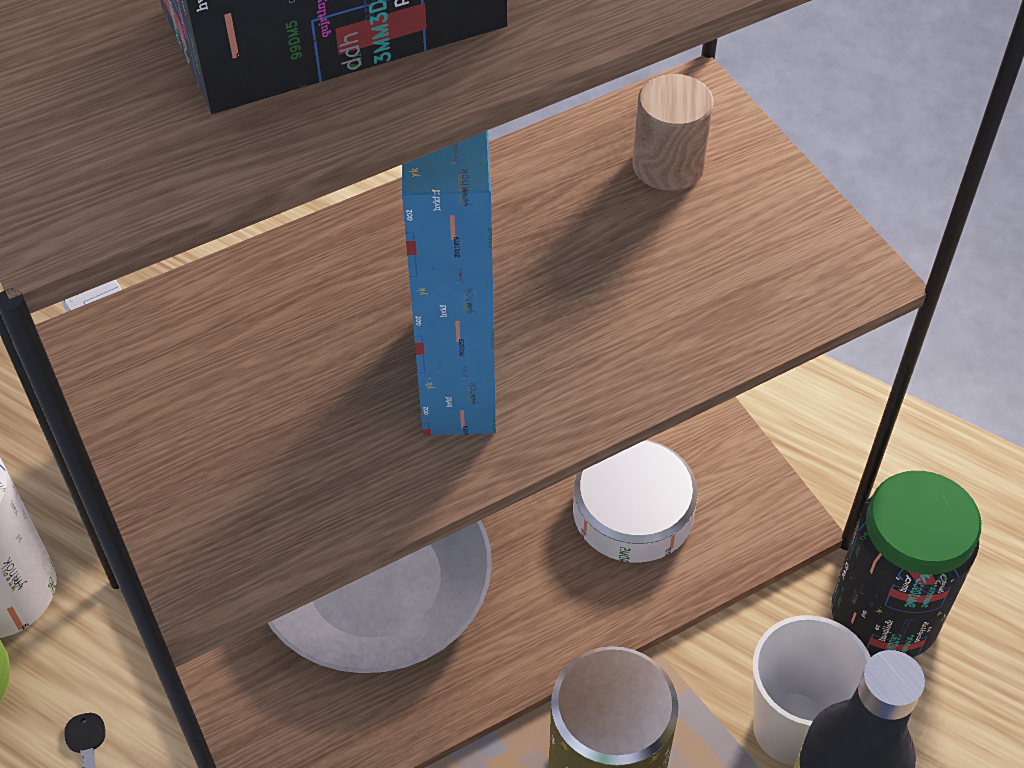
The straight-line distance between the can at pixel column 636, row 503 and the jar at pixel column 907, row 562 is 20 cm.
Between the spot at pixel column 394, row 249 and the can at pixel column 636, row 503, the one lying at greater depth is the can at pixel column 636, row 503.
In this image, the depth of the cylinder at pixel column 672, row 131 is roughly 86 cm.
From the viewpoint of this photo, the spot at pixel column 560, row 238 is 87 cm away.
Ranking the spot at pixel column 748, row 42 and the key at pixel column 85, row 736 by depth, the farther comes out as the spot at pixel column 748, row 42.
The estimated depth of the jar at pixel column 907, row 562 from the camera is 92 cm.
